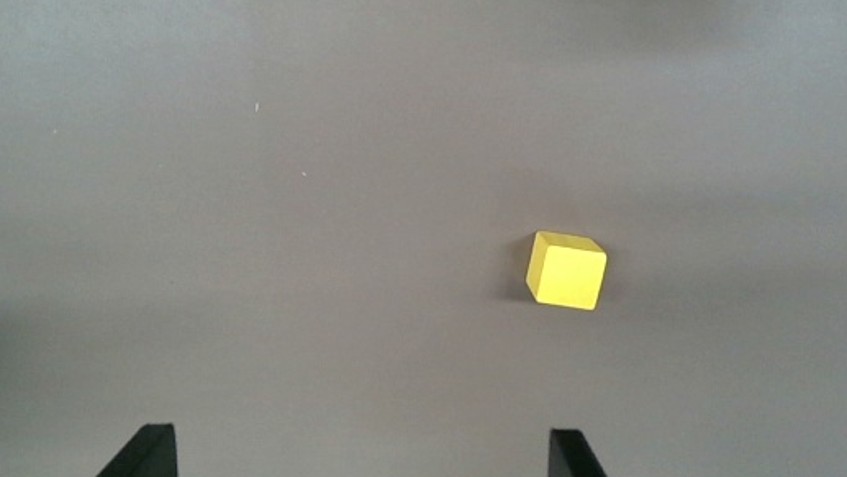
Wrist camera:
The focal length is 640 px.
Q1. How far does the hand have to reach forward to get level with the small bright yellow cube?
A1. 13.1 inches.

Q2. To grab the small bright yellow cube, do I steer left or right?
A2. Right.

